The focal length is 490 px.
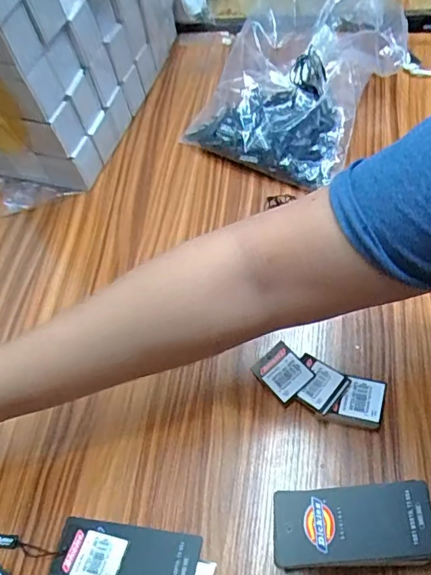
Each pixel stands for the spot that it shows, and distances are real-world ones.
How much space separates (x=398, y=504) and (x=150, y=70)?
575 mm

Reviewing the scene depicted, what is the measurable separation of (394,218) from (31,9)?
381 mm

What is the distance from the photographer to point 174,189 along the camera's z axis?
0.58m

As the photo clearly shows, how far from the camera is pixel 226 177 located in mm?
569

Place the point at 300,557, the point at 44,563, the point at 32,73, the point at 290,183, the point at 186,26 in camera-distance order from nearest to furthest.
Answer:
the point at 300,557, the point at 44,563, the point at 32,73, the point at 290,183, the point at 186,26

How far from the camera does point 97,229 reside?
55.1 cm

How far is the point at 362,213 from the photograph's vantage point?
10.07 inches

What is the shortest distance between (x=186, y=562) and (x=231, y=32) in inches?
25.59

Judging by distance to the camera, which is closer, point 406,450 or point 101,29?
point 406,450

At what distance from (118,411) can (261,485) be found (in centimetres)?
14.0

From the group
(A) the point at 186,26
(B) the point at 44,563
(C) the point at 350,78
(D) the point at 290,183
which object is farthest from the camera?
(A) the point at 186,26

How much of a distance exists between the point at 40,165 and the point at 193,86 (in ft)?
0.73

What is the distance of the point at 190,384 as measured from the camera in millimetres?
426

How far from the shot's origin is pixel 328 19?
1.906ft

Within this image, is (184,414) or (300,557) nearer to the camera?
(300,557)

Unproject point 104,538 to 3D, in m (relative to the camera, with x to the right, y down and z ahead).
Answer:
(-0.084, 0.195, 0.364)

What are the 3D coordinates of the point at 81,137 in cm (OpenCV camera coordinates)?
(-13.0, -14.3, 56.0)

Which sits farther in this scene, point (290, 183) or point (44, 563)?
point (290, 183)

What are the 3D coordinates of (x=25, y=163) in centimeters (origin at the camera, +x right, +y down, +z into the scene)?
(-19.3, -12.0, 58.1)

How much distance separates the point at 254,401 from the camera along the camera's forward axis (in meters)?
0.41

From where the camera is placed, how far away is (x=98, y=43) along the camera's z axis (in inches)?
22.19

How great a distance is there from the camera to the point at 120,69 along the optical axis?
1.986ft

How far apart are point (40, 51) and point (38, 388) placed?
0.32 m
